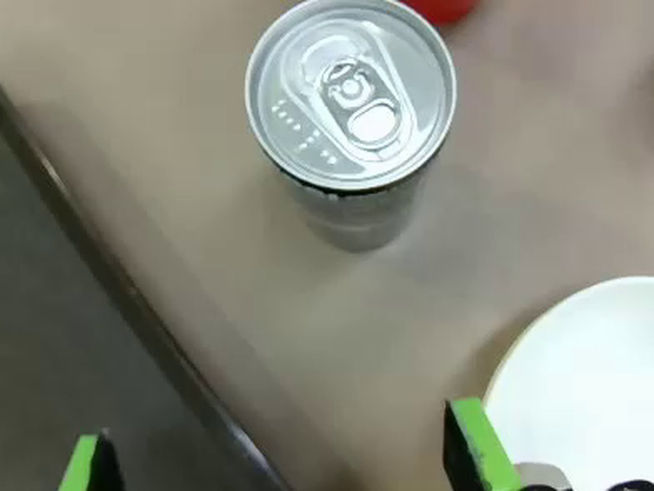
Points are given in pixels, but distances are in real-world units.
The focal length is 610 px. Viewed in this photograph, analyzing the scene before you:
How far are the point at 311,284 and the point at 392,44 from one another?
12.7cm

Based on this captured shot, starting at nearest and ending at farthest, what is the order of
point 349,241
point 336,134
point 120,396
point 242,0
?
point 336,134 → point 349,241 → point 120,396 → point 242,0

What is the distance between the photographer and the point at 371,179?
0.453 feet

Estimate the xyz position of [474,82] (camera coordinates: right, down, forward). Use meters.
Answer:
(0.066, -0.070, 0.256)

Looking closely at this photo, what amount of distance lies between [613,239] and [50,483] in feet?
0.875

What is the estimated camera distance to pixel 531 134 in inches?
9.89

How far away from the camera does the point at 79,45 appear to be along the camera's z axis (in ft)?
0.883

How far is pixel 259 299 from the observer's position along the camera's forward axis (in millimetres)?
247

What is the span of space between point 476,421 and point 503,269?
126mm

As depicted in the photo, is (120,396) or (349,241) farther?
(120,396)

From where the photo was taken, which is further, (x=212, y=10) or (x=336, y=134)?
(x=212, y=10)

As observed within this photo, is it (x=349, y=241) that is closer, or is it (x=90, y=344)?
(x=349, y=241)

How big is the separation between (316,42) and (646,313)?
5.67 inches

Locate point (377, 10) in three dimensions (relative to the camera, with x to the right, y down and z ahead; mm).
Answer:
(13, -57, 141)

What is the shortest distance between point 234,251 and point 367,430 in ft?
0.302

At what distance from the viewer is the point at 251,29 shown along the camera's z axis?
265mm

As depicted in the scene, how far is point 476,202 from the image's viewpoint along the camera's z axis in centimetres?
24.9

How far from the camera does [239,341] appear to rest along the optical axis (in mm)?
245

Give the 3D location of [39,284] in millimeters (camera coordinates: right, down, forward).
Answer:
(-128, 19, 250)

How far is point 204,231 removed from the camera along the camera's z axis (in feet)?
0.827

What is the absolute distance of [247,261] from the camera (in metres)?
0.250

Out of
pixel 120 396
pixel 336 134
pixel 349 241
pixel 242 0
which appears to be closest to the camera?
pixel 336 134

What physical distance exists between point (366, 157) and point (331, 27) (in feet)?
0.111
